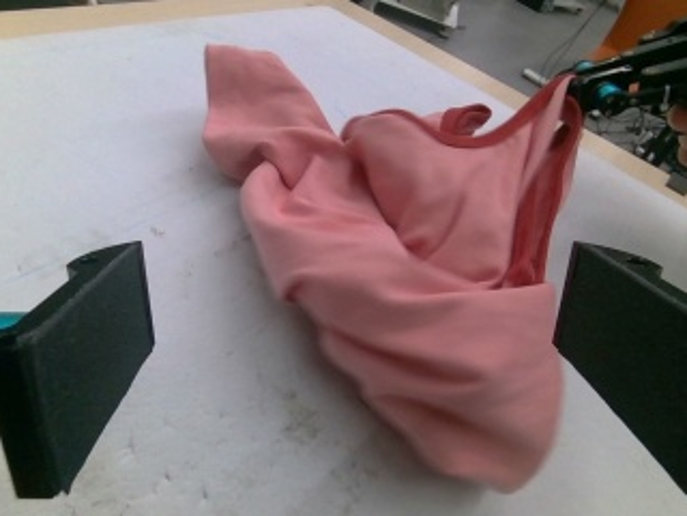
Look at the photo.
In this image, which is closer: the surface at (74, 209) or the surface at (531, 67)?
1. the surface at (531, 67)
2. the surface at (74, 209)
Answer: 2
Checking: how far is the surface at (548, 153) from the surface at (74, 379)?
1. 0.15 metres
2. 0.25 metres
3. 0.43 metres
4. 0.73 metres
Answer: 2
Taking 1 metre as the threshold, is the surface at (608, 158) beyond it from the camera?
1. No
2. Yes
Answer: 1
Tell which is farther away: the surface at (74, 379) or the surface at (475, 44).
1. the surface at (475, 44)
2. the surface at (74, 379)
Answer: 1
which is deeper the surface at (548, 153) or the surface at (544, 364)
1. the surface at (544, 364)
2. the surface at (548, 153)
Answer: 2
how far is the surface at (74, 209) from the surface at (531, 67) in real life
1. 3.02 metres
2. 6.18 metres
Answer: 1
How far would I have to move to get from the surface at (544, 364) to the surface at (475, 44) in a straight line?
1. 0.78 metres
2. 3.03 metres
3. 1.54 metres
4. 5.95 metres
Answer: 2
